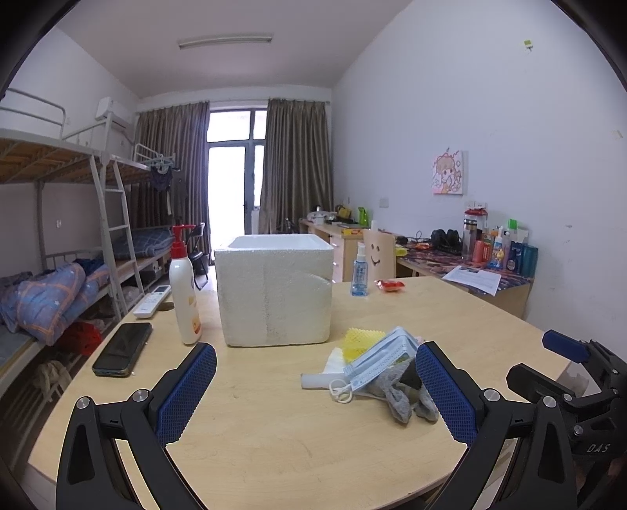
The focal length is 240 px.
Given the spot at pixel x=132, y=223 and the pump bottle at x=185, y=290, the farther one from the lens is the spot at pixel x=132, y=223.
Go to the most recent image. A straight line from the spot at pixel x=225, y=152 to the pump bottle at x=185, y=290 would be 12.7 feet long.
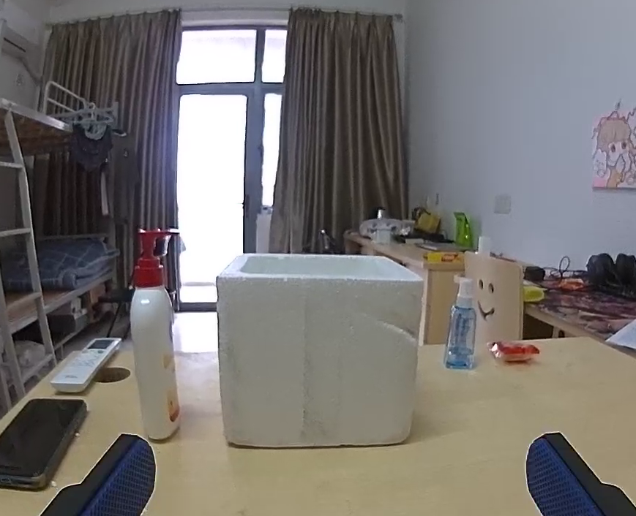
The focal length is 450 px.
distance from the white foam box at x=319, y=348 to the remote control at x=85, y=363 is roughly 1.2 feet
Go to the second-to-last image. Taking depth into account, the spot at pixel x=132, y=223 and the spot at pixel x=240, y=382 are 13.6 feet apart.
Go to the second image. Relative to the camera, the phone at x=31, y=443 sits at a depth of 1.1 feet.
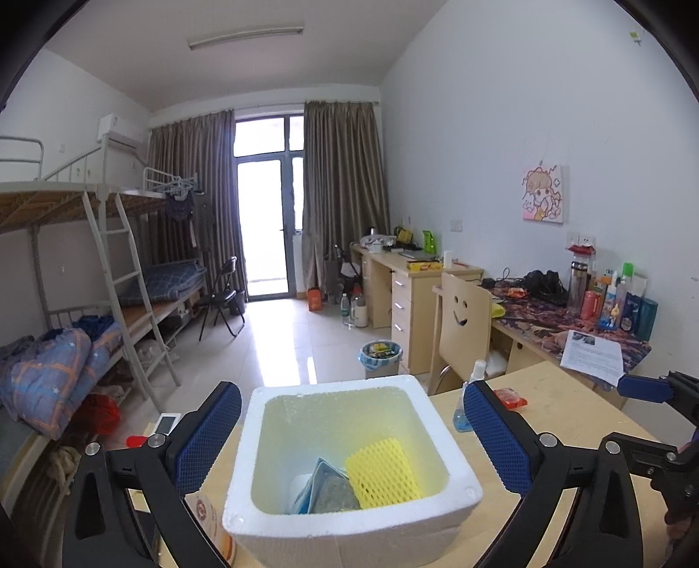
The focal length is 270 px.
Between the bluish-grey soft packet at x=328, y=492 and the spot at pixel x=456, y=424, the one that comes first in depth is the bluish-grey soft packet at x=328, y=492.
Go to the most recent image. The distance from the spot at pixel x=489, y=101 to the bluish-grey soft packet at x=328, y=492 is 6.7 feet.
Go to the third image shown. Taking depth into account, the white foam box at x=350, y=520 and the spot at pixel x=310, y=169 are 11.8 feet apart.
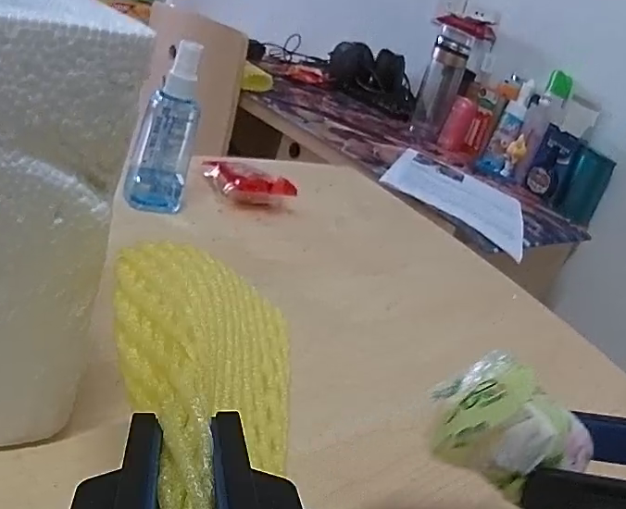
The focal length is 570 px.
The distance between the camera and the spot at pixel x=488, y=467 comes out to 0.5 feet.
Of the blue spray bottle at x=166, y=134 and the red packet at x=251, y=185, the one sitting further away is the red packet.
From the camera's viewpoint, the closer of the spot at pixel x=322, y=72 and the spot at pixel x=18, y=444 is the spot at pixel x=18, y=444.
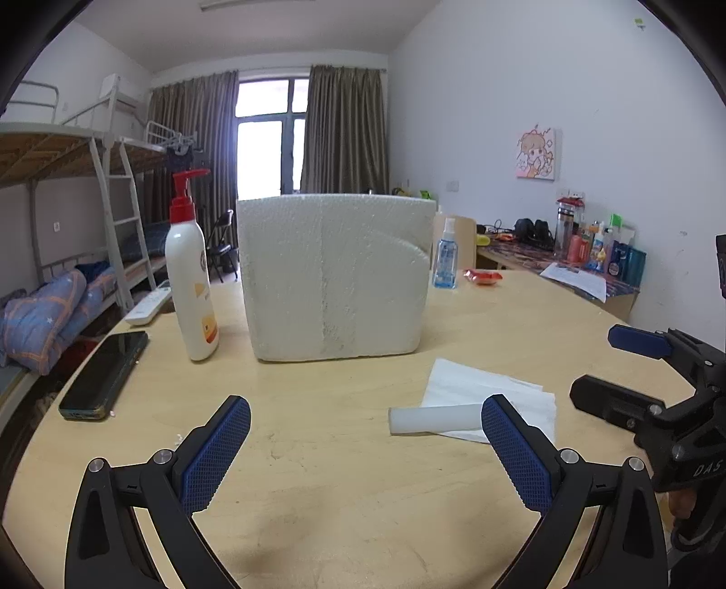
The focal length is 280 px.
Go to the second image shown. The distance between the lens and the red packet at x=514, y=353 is 2.0 feet.
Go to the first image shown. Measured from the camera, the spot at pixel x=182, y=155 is 9.9 feet away.
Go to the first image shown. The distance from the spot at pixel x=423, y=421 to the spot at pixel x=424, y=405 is 0.1 feet.
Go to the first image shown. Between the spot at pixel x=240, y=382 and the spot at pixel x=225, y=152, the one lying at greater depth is the spot at pixel x=225, y=152.
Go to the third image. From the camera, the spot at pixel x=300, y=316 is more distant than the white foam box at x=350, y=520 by 9.5 feet.
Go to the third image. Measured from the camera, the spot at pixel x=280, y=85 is 8.9 feet away.
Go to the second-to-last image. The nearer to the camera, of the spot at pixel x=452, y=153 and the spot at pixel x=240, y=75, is the spot at pixel x=240, y=75.
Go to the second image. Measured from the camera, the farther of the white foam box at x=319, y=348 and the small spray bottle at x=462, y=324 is the small spray bottle.
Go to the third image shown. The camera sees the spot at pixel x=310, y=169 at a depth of 10.3 feet.
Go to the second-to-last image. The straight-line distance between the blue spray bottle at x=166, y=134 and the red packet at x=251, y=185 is 0.3 feet.
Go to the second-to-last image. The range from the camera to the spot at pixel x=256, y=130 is 3.4 feet.
